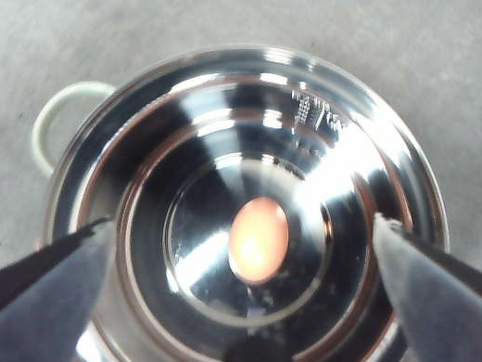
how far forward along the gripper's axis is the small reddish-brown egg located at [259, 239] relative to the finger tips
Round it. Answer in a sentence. The forward offset of the small reddish-brown egg located at [259, 239] from the gripper's fingertips along the gripper's axis is 16 centimetres.
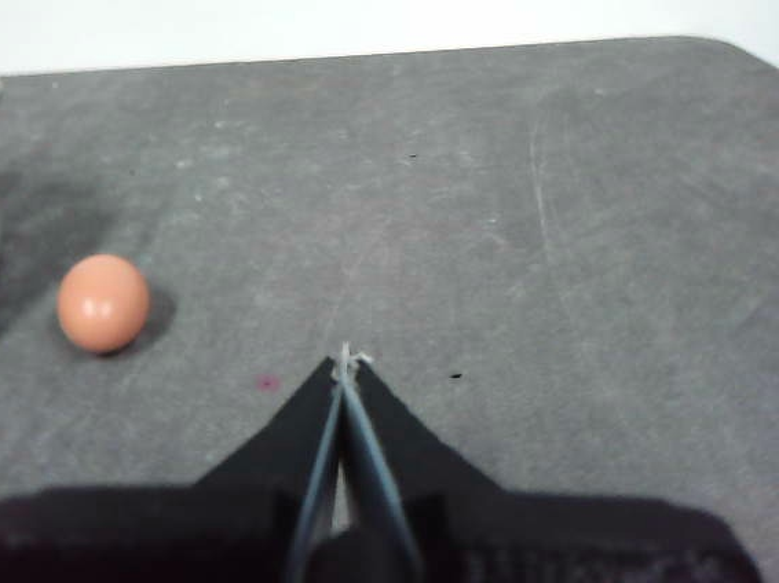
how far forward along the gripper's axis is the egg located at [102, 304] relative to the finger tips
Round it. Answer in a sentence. The forward offset of the egg located at [102, 304] from the gripper's fingertips along the gripper's axis is 15 centimetres.
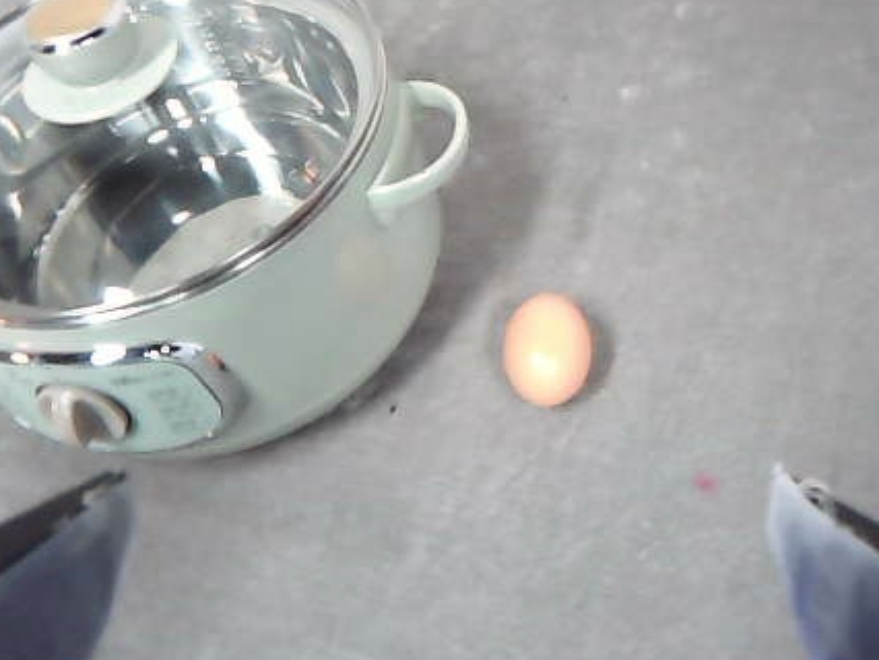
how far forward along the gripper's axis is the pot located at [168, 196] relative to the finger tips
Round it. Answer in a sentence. The forward offset of the pot located at [168, 196] from the gripper's fingertips along the gripper's axis is 39 centimetres.
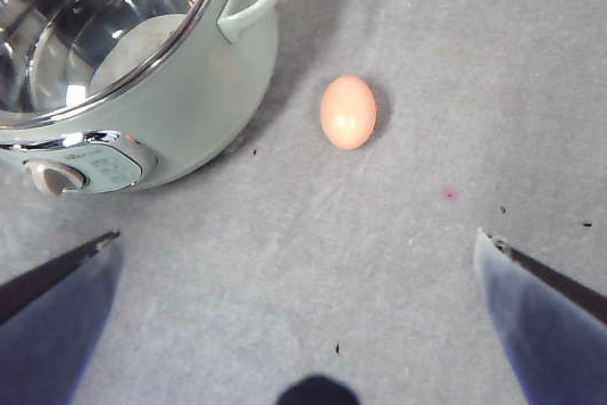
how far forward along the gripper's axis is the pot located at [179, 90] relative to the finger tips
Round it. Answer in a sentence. The forward offset of the pot located at [179, 90] from the gripper's fingertips along the gripper's axis is 20 centimetres.
